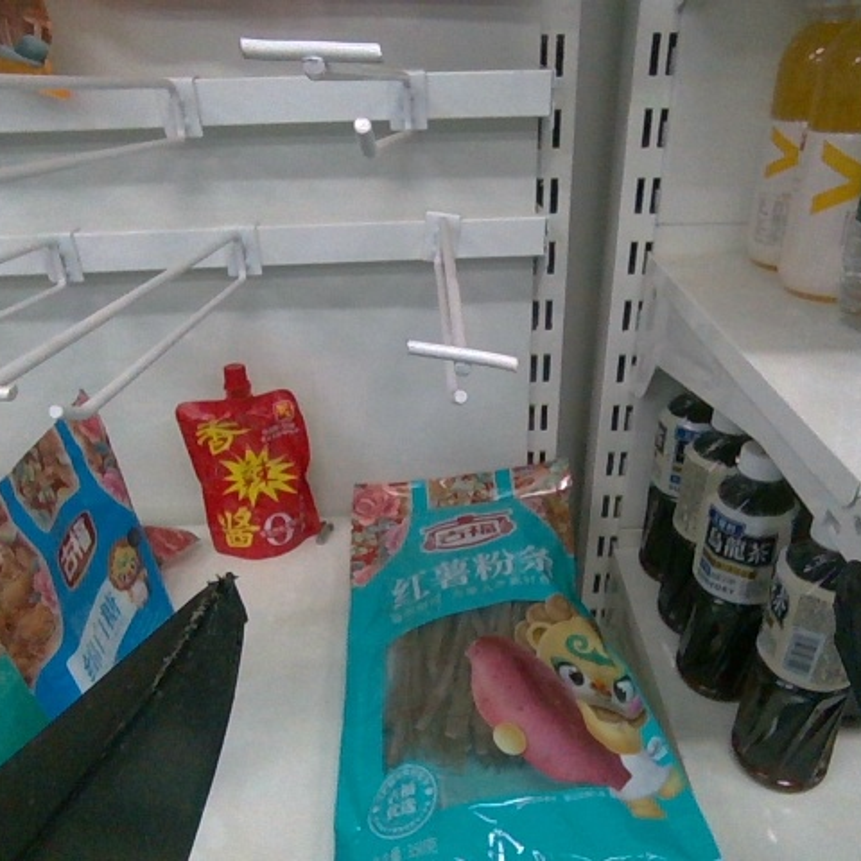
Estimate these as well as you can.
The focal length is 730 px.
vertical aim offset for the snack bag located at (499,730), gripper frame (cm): down: 28.3
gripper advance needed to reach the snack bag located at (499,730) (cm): 19.9
